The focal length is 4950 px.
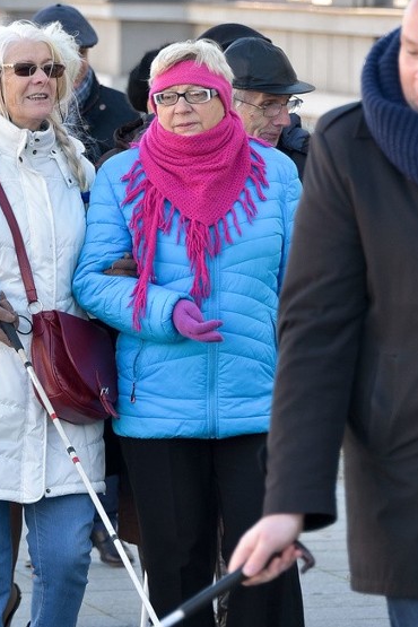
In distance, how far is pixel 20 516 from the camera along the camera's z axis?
15.4 meters

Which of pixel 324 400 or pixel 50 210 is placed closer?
pixel 324 400

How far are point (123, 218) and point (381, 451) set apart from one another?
402cm

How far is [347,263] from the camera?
30.0 feet

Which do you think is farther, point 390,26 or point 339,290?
point 390,26

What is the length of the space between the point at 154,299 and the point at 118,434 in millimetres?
584

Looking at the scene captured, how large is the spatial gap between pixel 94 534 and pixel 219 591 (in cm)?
1049

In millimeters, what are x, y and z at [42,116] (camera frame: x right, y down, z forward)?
(-450, -531, 13366)

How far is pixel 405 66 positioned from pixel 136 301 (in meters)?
3.86

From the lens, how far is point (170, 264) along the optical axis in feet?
42.9

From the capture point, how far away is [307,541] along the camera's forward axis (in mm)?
20396

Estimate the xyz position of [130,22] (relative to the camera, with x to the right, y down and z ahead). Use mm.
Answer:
(-712, -2641, 44836)

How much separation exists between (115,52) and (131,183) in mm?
32243

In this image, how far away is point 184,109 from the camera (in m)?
13.1

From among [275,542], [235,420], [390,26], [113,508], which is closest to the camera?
[275,542]

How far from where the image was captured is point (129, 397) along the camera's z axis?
1318 centimetres

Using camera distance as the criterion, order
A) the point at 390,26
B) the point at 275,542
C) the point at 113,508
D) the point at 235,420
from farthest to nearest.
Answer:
1. the point at 390,26
2. the point at 113,508
3. the point at 235,420
4. the point at 275,542

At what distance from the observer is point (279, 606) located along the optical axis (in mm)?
13828

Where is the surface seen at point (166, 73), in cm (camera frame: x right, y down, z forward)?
(-11, -63, 1305)

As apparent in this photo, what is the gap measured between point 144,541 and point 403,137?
4.43 metres

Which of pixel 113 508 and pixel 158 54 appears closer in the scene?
pixel 158 54

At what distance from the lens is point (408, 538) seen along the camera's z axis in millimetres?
9077

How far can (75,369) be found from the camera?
1302 centimetres
